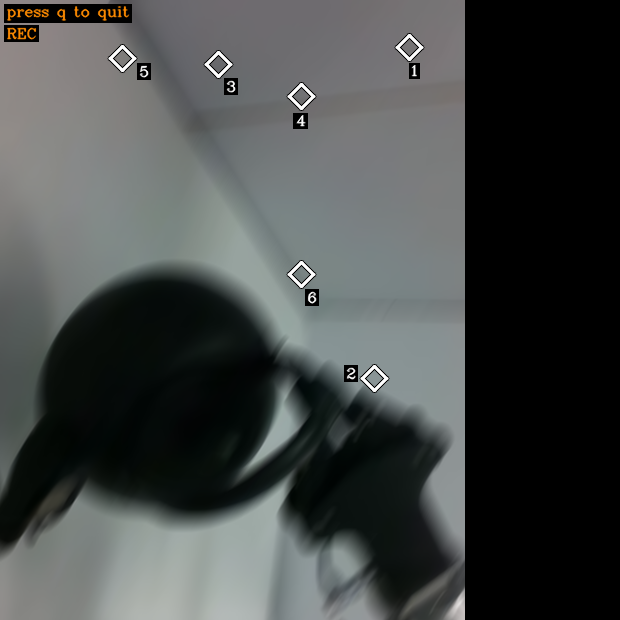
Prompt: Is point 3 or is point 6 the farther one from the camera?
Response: Point 6

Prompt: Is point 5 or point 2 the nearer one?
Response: Point 5

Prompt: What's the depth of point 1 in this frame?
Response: Approx. 51.5 cm

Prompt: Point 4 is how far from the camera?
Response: Approx. 58.0 cm

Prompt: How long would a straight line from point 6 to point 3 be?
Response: Approx. 35.6 cm

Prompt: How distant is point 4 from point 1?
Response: Approx. 9.6 cm

